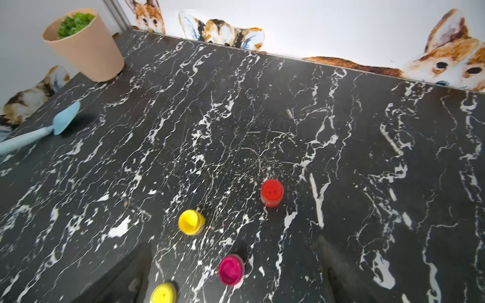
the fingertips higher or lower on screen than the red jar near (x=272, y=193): lower
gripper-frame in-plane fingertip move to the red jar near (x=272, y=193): right by 52 millimetres; down by 73 millimetres
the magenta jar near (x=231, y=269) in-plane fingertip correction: left by 7 millimetres; down by 135 millimetres
